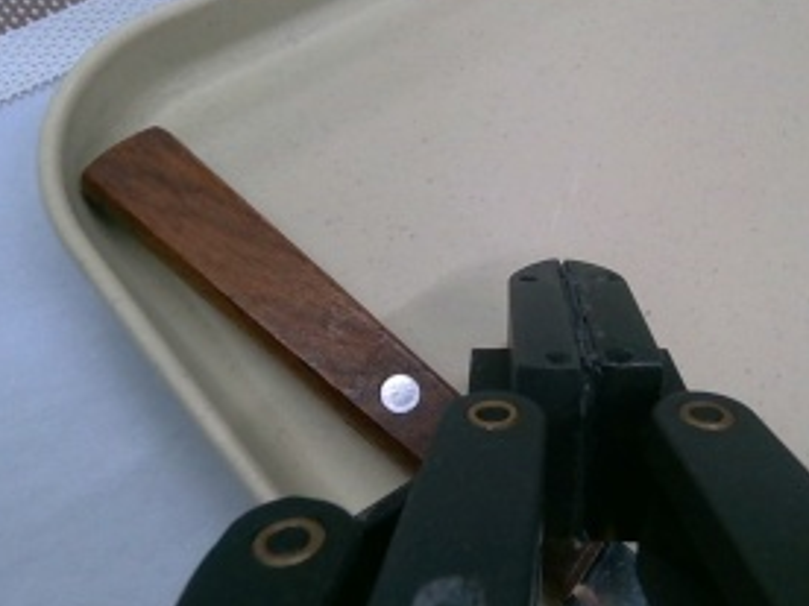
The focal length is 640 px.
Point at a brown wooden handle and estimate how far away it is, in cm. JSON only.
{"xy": [148, 182], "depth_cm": 9.9}
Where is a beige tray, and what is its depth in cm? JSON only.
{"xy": [804, 139], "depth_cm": 14.7}
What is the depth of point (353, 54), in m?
0.131
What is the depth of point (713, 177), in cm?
13.7
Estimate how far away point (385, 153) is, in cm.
12.4
